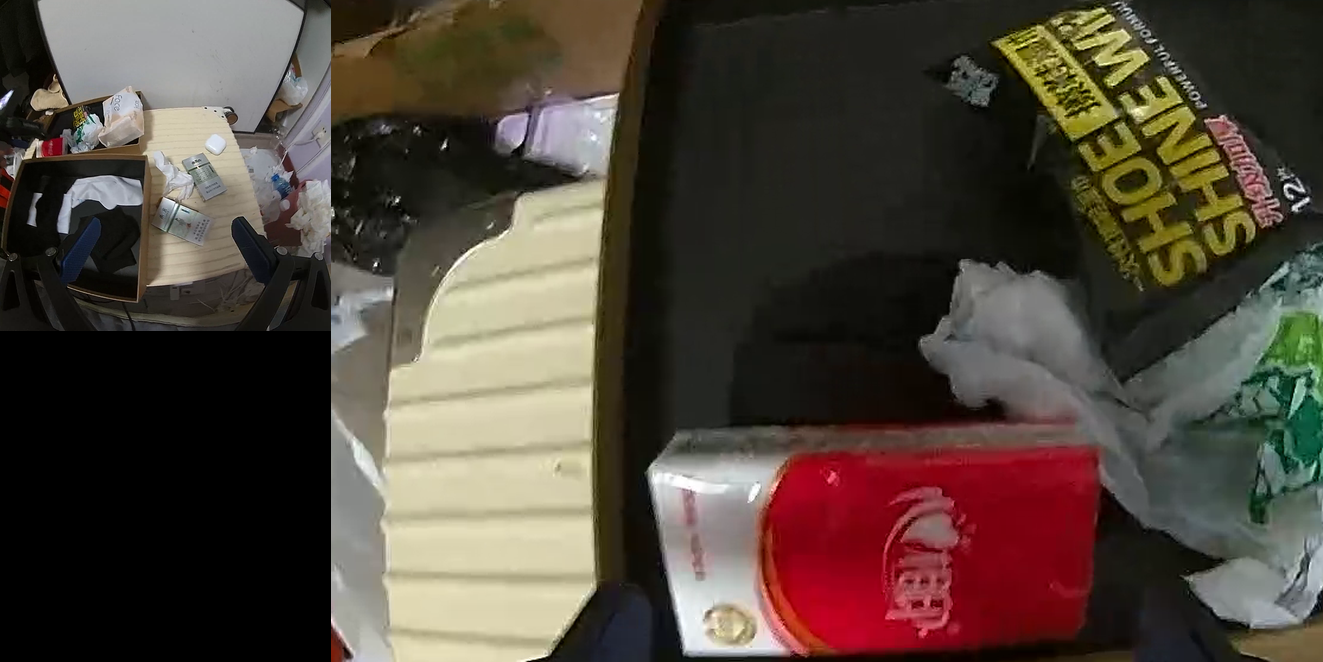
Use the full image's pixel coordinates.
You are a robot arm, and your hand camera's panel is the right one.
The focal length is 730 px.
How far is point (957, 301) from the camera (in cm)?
18.3
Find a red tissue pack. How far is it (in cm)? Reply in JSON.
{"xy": [886, 541], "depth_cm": 15.0}
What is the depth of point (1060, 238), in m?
0.187
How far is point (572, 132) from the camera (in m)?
0.410
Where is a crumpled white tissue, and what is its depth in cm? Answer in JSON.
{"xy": [1005, 333], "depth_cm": 17.5}
